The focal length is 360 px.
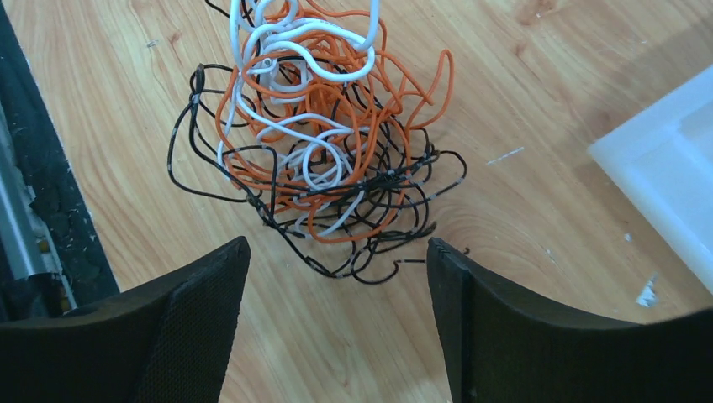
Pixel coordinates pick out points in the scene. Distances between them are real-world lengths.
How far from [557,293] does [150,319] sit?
0.571 feet

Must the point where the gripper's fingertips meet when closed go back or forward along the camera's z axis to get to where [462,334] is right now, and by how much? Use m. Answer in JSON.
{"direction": "back", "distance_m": 0.049}

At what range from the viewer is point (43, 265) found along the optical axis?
20.2 cm

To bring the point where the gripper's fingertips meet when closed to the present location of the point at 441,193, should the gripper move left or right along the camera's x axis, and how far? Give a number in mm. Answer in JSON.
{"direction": "right", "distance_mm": 52}

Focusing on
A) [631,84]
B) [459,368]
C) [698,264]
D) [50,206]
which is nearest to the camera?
[459,368]

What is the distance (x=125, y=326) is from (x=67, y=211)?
0.204 m

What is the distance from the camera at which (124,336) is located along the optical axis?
0.220 ft

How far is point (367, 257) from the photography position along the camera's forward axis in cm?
18.4

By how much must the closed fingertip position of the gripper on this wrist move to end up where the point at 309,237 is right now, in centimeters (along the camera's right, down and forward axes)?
(-1.7, 0.0, 3.9)

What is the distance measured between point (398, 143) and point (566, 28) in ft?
0.398

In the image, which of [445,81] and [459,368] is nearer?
[459,368]

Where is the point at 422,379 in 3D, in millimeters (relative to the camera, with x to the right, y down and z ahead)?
(33, 85, 169)

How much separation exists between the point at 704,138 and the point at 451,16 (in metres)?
0.139

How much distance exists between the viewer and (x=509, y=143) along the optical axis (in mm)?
194

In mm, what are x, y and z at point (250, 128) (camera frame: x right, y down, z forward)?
(-58, -40, 205)

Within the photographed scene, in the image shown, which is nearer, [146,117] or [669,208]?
[669,208]

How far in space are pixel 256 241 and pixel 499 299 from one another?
0.136m

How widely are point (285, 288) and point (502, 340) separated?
12.7 centimetres

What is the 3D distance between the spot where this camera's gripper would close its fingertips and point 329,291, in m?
0.042

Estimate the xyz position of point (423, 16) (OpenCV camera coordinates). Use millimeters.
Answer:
(42, -110, 216)

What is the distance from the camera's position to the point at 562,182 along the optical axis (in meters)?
0.187

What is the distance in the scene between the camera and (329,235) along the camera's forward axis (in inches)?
7.38

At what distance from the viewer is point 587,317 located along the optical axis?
69 mm

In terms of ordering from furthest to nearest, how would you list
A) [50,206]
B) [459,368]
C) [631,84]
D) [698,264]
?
[50,206] > [631,84] > [698,264] > [459,368]

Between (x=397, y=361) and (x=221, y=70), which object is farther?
(x=221, y=70)

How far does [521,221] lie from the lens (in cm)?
18.4

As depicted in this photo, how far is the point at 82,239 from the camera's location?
0.216 metres
